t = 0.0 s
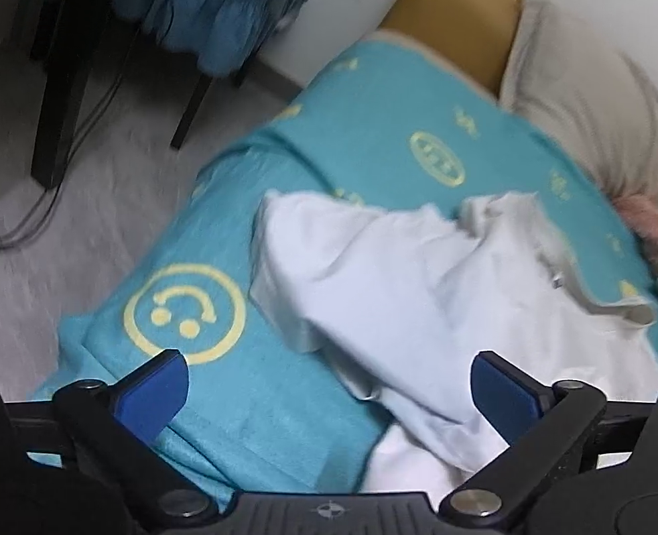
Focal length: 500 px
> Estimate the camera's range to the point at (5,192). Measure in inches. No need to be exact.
26 inches.
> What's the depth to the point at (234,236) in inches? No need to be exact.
13 inches.
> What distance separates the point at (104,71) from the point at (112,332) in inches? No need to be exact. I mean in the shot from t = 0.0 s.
32 inches.
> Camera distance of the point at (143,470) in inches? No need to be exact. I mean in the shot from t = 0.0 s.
3 inches.
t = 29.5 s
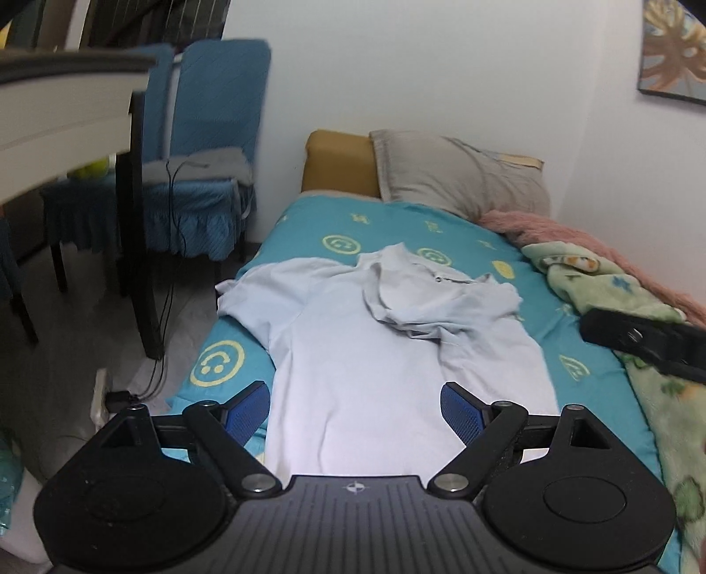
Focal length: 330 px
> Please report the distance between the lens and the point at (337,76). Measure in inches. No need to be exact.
38 inches.
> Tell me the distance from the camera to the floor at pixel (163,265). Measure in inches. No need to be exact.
39 inches.
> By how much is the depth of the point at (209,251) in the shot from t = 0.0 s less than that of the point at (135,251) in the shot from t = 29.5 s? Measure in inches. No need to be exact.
11 inches.
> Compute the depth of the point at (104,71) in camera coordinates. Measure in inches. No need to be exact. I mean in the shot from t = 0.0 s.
35 inches.
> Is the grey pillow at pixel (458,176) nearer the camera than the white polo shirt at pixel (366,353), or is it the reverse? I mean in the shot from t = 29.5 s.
The white polo shirt.
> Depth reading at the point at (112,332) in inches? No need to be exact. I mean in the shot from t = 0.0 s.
10 inches.
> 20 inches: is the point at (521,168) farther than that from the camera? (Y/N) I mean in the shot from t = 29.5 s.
Y.
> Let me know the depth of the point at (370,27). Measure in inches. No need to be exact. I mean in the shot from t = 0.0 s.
42 inches.
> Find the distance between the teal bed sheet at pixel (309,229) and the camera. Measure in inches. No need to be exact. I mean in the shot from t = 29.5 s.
26 inches.
